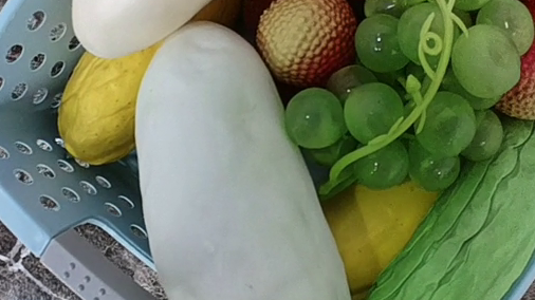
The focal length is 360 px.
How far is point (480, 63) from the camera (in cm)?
7.3
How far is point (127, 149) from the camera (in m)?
0.149
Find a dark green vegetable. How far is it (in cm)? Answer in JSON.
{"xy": [441, 289], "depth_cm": 9.3}
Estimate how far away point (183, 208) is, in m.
0.096
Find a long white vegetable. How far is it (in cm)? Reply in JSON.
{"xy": [251, 267], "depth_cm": 8.9}
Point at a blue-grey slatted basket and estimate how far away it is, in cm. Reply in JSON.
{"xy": [3, 142], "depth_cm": 12.2}
